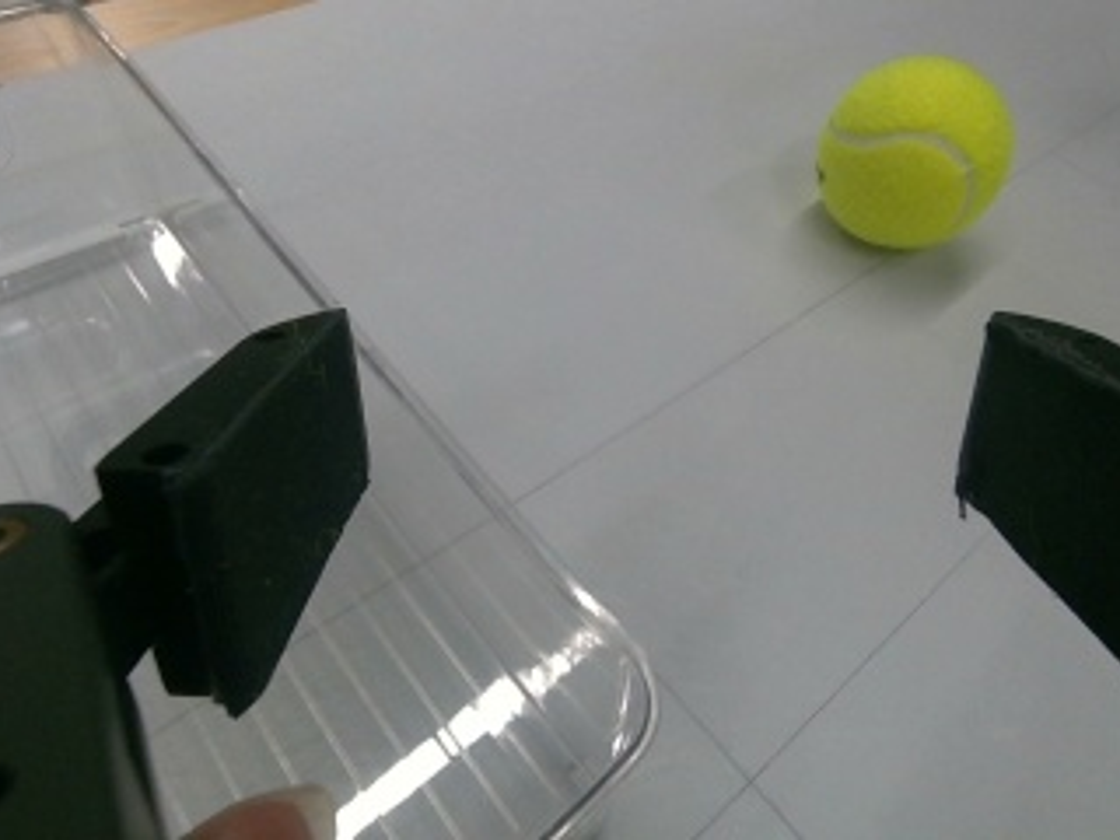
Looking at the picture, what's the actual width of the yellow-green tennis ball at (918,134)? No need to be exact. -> 0.06 m.
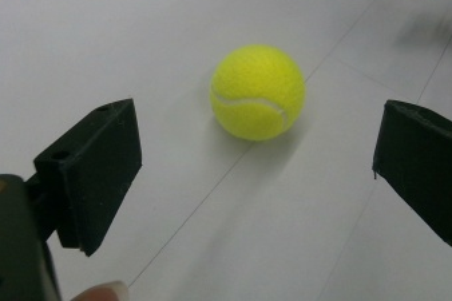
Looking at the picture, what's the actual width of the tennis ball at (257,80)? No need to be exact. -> 0.06 m.
